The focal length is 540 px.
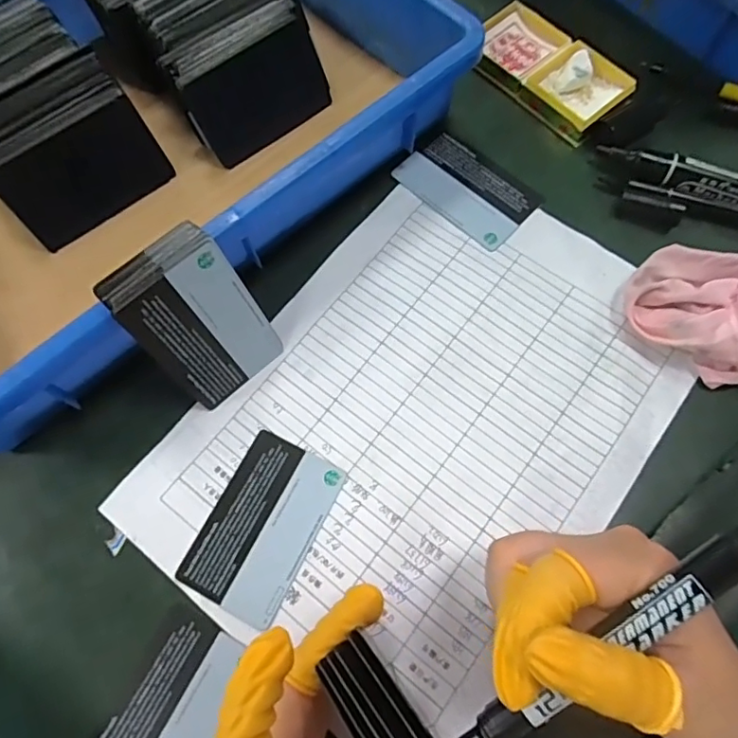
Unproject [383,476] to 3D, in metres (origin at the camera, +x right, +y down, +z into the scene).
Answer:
(0.007, 0.056, 0.283)

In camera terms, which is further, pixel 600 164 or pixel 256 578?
pixel 600 164

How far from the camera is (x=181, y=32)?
0.324 metres

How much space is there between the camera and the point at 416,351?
0.306 metres

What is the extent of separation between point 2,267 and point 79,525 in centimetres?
16.4

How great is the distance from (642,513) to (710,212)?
0.620 ft

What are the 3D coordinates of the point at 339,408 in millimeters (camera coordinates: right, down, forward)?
(-16, 22, 296)

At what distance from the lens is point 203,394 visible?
0.939ft

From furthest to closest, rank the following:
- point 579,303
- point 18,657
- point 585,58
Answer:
1. point 585,58
2. point 579,303
3. point 18,657

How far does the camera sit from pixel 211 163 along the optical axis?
0.347 m

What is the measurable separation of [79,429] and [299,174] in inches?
7.12

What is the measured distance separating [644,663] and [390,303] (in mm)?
210

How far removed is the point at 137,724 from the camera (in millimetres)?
245

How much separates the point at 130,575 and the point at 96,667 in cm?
4.1

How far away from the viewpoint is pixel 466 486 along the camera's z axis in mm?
282

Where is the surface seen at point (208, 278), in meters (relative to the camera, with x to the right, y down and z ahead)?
(-0.074, -0.042, 0.251)

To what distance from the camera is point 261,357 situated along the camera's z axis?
0.977 feet

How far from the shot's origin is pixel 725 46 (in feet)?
1.118

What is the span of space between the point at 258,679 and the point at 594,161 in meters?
0.340

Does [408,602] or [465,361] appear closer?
[408,602]

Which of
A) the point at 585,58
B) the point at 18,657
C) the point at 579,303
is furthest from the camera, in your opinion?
the point at 585,58

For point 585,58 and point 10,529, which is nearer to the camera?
point 10,529

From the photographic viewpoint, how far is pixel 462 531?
0.274 meters
